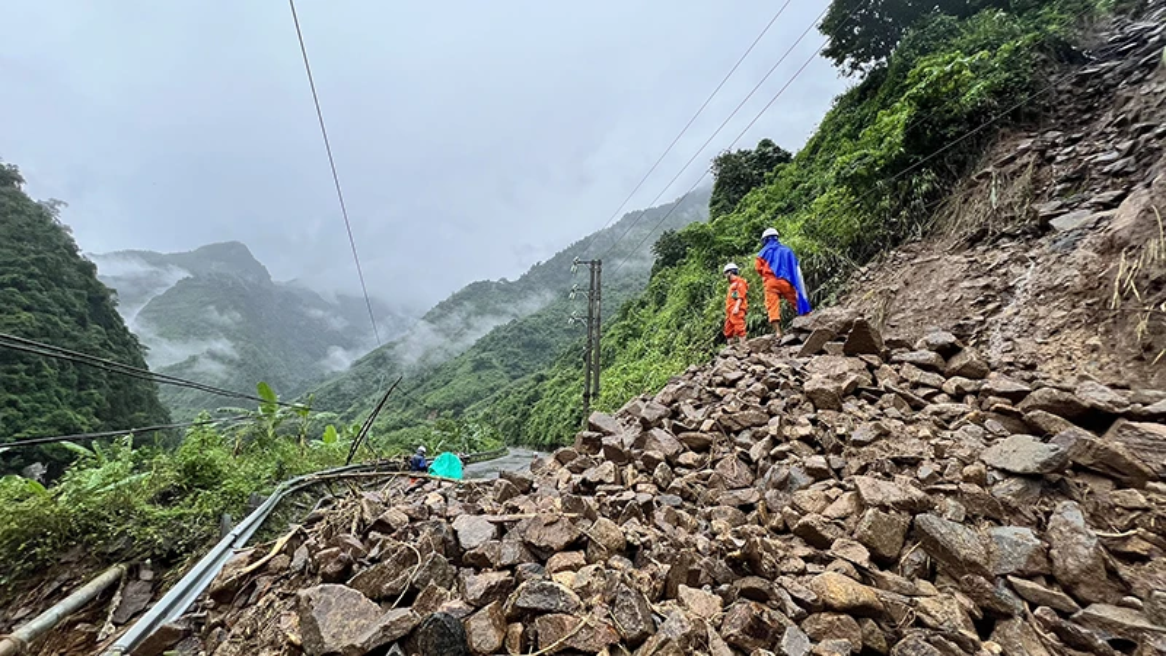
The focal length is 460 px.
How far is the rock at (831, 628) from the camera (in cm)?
192.1
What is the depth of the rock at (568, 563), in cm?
224.2
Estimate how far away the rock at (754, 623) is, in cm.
192.1
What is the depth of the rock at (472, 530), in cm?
257.8
